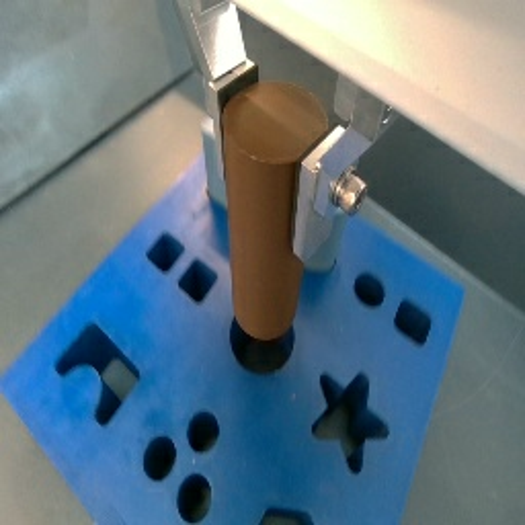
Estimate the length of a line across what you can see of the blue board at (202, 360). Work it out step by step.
Actual size: about 24.1 cm
Edge pixels: (62, 310), (421, 440)
Size in pixels = sqrt((421 - 62)^2 + (440 - 310)^2) = 382 px
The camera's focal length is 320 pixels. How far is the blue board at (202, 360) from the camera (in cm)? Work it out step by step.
Distance = focal length * actual size / size in pixels = 320 * 24.1 / 382 = 20.2 cm
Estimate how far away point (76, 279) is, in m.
0.29
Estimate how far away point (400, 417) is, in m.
0.19
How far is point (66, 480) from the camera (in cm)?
17.6
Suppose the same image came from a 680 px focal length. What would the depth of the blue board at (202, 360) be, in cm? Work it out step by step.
Distance = focal length * actual size / size in pixels = 680 * 24.1 / 382 = 42.9 cm
